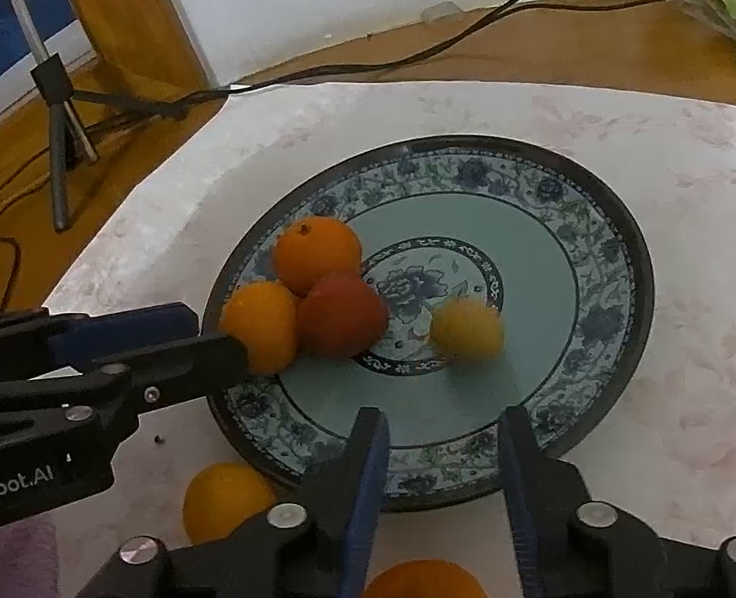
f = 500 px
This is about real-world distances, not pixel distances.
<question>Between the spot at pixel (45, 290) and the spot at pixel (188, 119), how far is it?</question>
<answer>Approx. 21.1cm</answer>
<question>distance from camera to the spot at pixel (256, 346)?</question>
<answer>Approx. 17.4cm</answer>
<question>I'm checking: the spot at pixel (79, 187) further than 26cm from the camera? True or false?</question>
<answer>True</answer>
